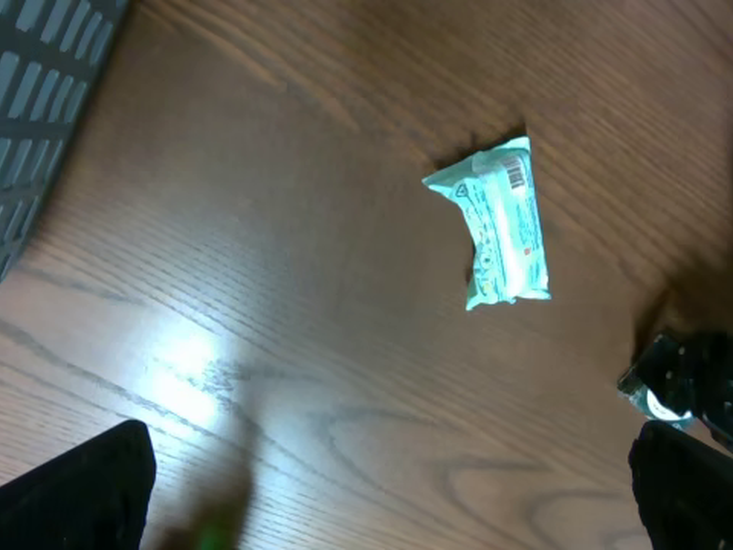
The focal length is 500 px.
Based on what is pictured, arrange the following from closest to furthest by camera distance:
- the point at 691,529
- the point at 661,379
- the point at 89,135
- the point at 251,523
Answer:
the point at 691,529, the point at 89,135, the point at 661,379, the point at 251,523

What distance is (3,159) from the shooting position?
0.796 ft

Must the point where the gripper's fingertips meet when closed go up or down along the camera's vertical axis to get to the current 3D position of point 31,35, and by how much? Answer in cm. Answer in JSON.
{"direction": "up", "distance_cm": 13.4}

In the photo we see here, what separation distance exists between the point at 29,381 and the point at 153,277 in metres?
0.116

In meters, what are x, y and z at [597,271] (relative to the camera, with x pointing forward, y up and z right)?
(0.410, 0.003, 0.196)

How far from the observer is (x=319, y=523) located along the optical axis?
42.0cm

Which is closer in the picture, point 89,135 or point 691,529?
point 691,529

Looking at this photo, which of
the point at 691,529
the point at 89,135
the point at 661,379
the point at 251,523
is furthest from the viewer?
the point at 251,523

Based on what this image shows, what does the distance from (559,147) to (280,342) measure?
0.875 feet

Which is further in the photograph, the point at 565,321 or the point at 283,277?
the point at 565,321

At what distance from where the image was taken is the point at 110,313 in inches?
14.22

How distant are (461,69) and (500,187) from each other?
9.5 cm

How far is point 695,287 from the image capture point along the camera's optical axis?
0.428 meters

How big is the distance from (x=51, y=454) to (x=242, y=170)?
25.5 cm

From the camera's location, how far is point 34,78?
0.232 m

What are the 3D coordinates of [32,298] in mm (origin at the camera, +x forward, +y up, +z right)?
(352, -16, -231)

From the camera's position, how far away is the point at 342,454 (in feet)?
1.344

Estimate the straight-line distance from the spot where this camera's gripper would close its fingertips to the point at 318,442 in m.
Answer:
0.328

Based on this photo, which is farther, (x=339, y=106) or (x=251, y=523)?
(x=251, y=523)

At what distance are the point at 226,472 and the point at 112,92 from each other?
0.292 meters

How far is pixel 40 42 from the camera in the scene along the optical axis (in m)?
0.221

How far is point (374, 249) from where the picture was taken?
1.245 feet

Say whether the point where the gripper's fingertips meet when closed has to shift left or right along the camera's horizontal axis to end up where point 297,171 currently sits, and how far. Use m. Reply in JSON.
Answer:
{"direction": "left", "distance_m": 0.053}

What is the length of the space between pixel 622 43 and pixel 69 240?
434mm

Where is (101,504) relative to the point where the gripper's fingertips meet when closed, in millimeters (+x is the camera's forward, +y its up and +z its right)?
(-15, -3, -46)

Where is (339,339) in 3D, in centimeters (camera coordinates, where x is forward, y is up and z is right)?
(38.9, -5.1, -2.0)

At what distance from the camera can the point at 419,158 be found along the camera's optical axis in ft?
1.216
